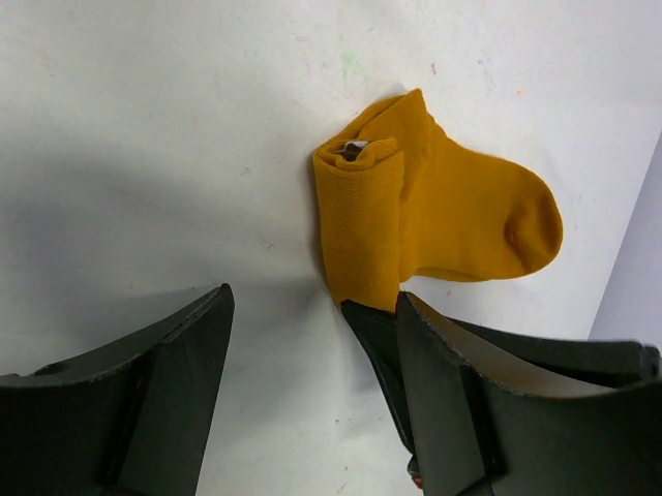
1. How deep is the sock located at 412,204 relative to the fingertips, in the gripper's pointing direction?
To be level with the sock located at 412,204, the gripper must still advance 73 mm.
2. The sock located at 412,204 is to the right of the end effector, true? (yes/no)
yes
